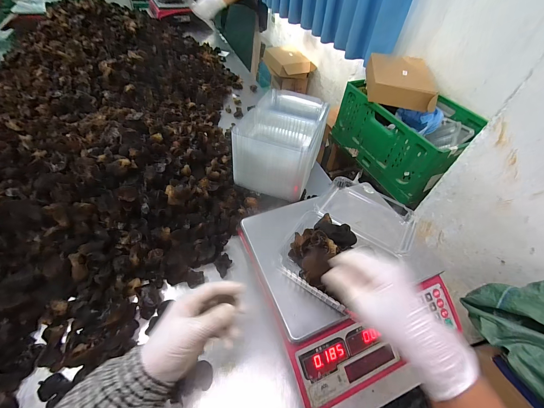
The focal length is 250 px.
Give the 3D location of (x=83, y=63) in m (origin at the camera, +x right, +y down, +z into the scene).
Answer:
(-0.617, -0.459, 0.804)

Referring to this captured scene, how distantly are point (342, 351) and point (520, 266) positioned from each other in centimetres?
72.1

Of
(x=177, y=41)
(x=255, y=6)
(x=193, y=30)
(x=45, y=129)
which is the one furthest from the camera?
(x=193, y=30)

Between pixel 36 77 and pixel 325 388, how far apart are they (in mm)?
1136

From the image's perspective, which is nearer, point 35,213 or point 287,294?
point 287,294

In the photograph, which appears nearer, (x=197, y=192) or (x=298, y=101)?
(x=197, y=192)

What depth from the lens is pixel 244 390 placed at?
380 mm

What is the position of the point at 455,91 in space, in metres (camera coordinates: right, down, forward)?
(0.864, -0.529, 1.158)

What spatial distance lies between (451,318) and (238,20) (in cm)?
159.6

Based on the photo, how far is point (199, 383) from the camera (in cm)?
37.6

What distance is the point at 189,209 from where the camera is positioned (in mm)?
528

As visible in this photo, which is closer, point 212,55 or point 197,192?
point 197,192

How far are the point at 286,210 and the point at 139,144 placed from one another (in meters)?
0.374

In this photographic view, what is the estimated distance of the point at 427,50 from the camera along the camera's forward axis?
4.046 ft

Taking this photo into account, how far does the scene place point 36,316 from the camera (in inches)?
16.23

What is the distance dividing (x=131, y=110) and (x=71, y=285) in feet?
1.725

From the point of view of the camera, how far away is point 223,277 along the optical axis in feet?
1.628

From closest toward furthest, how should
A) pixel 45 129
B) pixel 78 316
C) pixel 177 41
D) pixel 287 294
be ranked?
pixel 287 294 → pixel 78 316 → pixel 45 129 → pixel 177 41

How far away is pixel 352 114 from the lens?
1.248 metres

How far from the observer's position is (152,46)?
3.048 feet

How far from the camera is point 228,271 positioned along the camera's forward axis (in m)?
0.505

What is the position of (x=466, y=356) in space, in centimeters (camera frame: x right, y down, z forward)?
(17.6, 13.9, 22.3)

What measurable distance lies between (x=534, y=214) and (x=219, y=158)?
0.864 m
